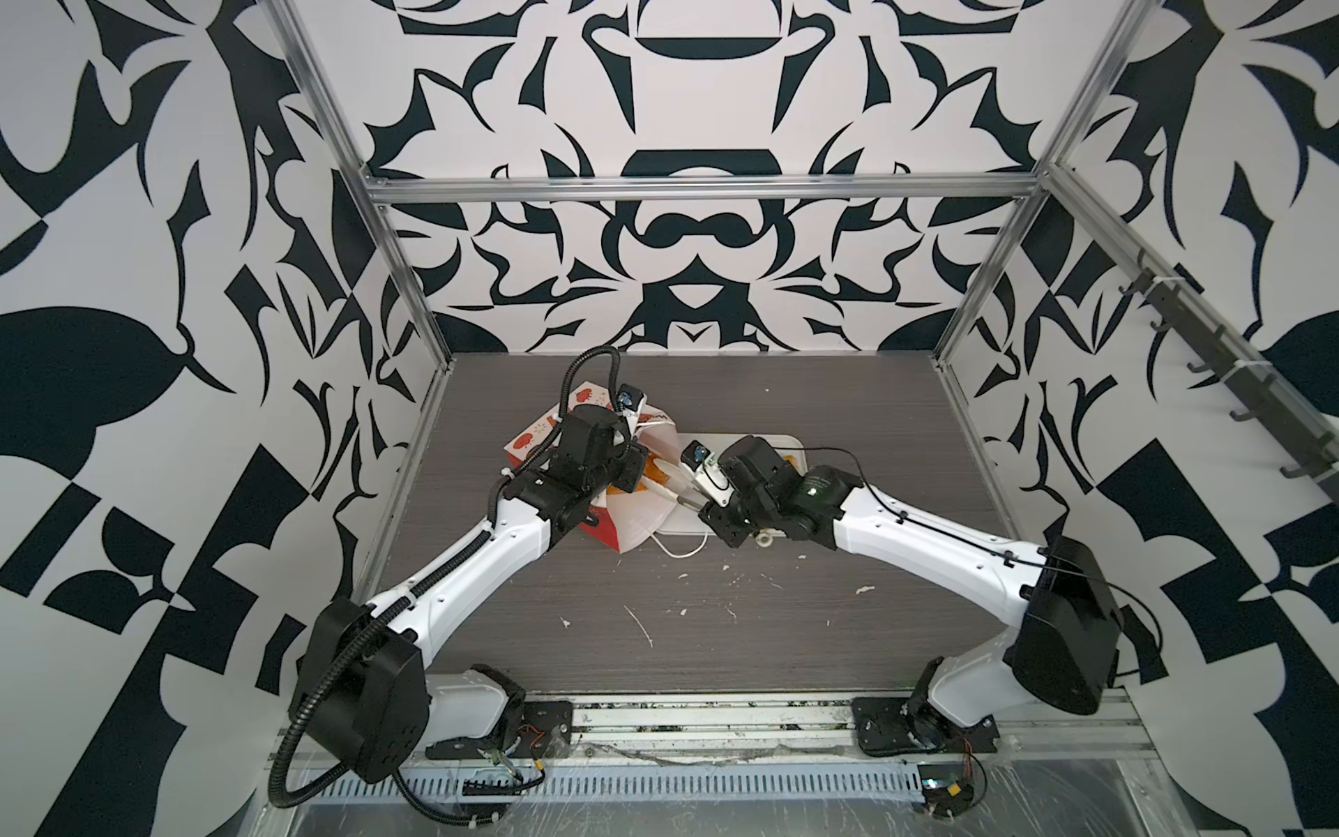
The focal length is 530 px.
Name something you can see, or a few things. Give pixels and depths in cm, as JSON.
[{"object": "white slotted cable duct", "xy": [683, 780], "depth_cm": 71.5}, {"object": "black corrugated cable hose", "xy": [279, 767], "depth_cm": 35.5}, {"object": "small circuit board", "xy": [947, 790], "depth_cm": 70.8}]
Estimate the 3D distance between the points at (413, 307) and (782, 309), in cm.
80.4
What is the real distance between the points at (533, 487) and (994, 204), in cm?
98.3
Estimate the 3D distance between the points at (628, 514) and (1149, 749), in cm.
82.8
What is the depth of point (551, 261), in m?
1.09
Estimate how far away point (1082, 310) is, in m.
0.87
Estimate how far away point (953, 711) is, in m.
0.63
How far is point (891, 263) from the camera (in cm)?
109.6
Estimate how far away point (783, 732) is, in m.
0.76
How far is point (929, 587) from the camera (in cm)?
51.3
